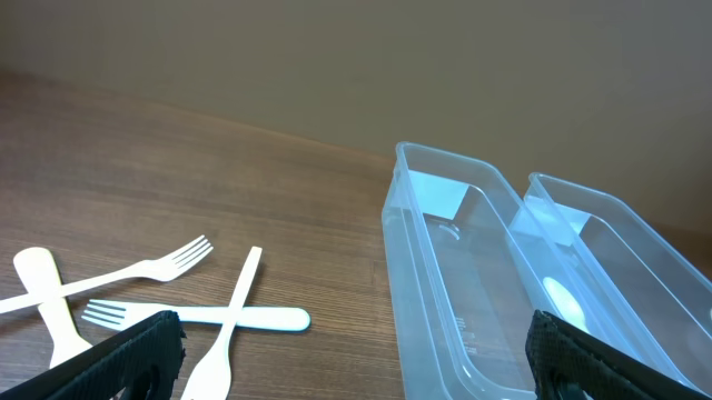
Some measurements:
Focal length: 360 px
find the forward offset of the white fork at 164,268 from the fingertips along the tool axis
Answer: 18 centimeters
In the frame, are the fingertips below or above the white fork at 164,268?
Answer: below
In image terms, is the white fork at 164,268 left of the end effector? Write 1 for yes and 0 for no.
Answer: 1
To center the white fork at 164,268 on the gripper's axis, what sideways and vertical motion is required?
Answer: 16 centimeters left; 11 centimeters down
